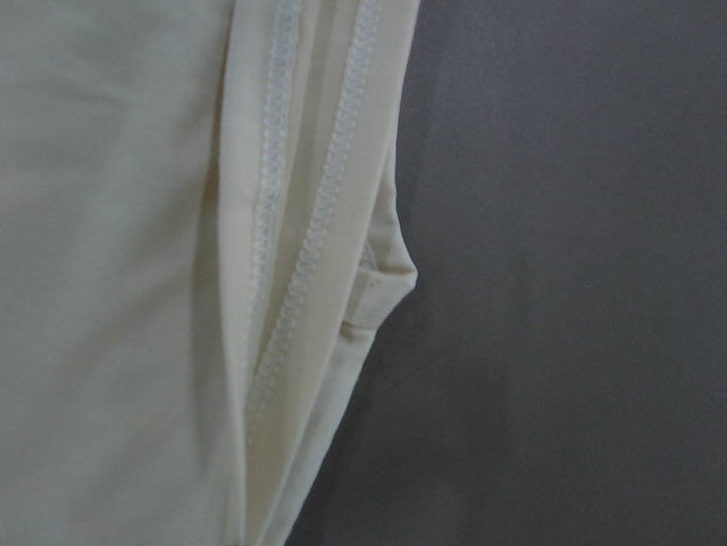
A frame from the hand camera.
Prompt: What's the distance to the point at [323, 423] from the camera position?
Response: Roughly 0.158 meters.

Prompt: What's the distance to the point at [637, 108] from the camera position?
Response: Roughly 0.193 meters.

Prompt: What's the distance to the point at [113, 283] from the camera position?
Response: Roughly 0.147 meters.

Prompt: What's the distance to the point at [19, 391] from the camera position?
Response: Roughly 0.140 meters.

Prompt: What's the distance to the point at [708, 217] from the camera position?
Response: Roughly 0.198 meters.

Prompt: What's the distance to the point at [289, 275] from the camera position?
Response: Roughly 0.159 meters.

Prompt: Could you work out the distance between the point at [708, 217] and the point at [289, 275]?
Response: Roughly 0.159 meters.

